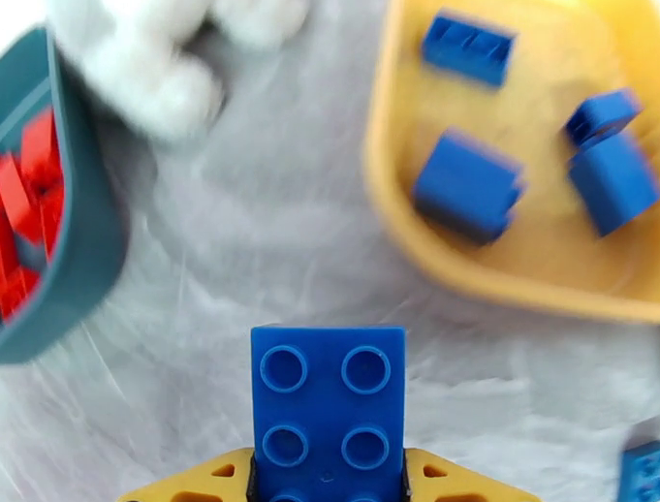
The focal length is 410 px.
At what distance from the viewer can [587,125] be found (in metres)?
0.17

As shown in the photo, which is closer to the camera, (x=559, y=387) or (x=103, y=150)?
(x=559, y=387)

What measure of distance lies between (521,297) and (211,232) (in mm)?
154

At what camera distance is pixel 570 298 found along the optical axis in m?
0.11

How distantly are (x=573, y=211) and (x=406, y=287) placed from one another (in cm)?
9.7

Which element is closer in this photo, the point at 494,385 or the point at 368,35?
the point at 494,385

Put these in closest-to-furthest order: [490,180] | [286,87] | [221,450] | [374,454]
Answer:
1. [374,454]
2. [490,180]
3. [221,450]
4. [286,87]

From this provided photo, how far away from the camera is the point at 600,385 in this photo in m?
0.16

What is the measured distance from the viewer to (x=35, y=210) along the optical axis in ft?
0.66

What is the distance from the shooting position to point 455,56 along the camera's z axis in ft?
0.62

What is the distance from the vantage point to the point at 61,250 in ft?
0.48

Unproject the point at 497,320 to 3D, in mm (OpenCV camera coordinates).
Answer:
(78, 32, 177)

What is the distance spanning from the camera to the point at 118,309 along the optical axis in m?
0.21

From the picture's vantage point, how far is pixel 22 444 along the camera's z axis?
0.20 meters

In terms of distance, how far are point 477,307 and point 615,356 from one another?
83mm

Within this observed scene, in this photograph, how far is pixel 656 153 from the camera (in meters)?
0.16

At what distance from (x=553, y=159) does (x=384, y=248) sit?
10.5 centimetres

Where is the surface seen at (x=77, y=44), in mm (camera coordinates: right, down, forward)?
(-131, -110, 159)

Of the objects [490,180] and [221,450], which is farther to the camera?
[221,450]

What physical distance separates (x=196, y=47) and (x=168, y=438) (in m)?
0.25

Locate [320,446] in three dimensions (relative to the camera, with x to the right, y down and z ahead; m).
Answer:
(-0.002, 0.038, 0.073)

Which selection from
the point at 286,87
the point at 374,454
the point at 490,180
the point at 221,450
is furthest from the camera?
the point at 286,87

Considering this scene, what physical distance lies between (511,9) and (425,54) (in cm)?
9.2
